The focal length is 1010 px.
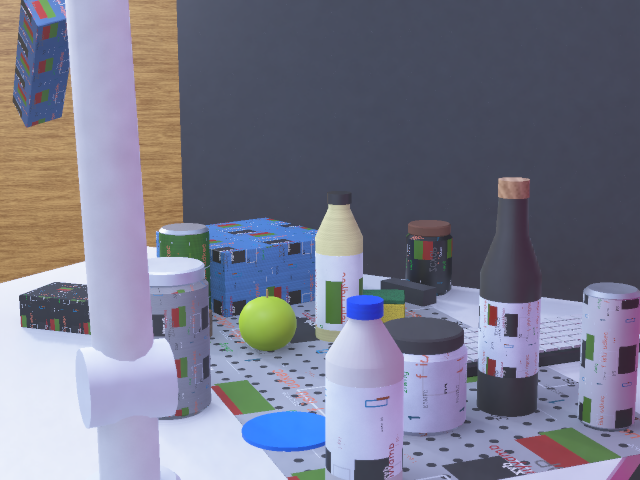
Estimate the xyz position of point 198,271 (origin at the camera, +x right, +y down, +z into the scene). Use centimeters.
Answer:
(-11.8, 3.1, 97.7)

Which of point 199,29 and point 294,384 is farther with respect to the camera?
point 199,29

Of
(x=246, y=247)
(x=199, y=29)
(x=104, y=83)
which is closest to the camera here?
(x=104, y=83)

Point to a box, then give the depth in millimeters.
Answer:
(41, 61), 1059 millimeters

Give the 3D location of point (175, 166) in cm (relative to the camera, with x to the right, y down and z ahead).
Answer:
(-49.1, -25.0, 343.0)

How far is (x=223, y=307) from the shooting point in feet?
4.44

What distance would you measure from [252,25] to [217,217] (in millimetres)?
363

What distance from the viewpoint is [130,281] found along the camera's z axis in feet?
2.40

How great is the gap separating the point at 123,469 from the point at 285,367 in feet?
1.36

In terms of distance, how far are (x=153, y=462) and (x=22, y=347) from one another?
52.7cm

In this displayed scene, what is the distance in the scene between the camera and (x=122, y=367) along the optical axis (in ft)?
2.39

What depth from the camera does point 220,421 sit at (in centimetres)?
98.4

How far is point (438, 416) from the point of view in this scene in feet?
3.07

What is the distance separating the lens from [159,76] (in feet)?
11.03

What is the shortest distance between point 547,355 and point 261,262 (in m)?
0.42

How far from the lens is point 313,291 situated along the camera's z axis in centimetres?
143.4

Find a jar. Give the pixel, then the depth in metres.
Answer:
(429, 254), 1.442 metres

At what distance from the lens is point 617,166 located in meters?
1.50

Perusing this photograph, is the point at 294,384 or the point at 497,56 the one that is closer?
the point at 294,384
